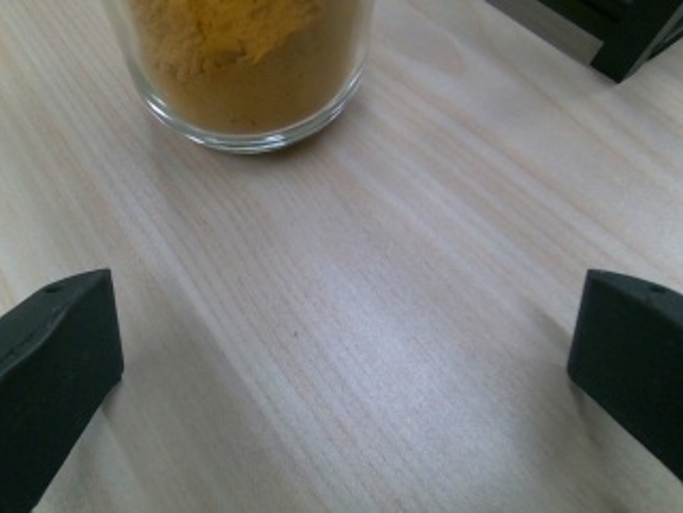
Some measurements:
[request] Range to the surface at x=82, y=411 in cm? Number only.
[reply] 7.9
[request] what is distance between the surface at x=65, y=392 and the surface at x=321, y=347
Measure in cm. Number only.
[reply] 7.4
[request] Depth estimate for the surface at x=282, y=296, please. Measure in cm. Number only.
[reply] 14.1
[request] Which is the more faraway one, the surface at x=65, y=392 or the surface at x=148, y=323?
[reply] surface at x=148, y=323
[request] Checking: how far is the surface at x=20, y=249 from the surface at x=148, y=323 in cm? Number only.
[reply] 5.1
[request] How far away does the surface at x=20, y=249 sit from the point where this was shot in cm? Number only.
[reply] 13.9
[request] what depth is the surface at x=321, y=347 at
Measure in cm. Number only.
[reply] 13.5
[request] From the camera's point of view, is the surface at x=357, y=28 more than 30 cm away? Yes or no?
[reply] no
